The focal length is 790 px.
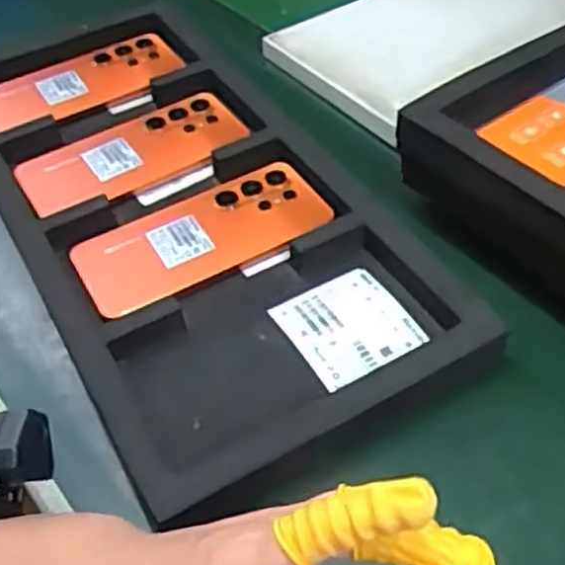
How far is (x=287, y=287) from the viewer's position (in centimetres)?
51.6

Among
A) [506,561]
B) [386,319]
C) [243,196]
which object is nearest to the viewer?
[506,561]

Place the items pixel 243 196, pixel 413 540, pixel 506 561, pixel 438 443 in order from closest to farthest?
pixel 413 540 < pixel 506 561 < pixel 438 443 < pixel 243 196

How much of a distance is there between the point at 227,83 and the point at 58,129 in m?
0.144

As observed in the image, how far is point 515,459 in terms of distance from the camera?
1.404 feet

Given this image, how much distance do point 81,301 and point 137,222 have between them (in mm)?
77

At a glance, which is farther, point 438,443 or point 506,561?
point 438,443

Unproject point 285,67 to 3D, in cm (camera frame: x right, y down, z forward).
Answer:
(0.3, -18.7, 68.9)

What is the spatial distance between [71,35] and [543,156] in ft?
1.462

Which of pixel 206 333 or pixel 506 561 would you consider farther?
pixel 206 333

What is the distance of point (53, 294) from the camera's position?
1.684 feet

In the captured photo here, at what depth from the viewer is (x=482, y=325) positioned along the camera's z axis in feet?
1.483

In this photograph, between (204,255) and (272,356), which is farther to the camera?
(204,255)

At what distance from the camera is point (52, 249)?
536 mm

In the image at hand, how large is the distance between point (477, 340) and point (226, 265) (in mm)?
173

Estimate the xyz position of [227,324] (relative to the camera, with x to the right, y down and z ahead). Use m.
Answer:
(-0.035, 0.026, 0.500)

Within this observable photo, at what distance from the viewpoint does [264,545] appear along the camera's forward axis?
271 millimetres

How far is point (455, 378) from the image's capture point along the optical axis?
443 millimetres

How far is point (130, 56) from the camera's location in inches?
27.35

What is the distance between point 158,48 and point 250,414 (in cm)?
39.5

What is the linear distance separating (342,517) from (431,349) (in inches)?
7.89

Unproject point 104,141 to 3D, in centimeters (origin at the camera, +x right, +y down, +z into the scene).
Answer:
(-13.9, -11.0, 61.8)

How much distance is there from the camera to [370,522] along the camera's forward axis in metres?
0.257
